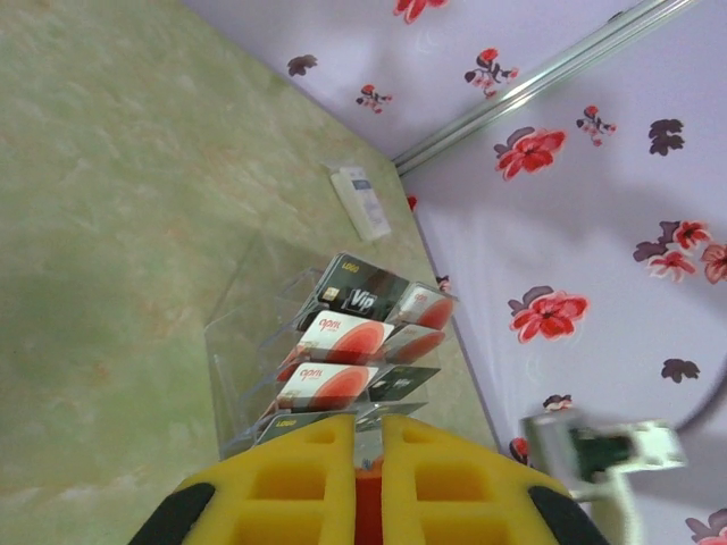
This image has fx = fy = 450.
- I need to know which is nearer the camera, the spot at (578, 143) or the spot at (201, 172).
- The spot at (201, 172).
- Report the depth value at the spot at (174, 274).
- That's 30.4 cm.
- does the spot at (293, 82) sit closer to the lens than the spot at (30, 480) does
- No.
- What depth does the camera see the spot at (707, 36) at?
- Maybe 64.3 cm.
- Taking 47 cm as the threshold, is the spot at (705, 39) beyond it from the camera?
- Yes.
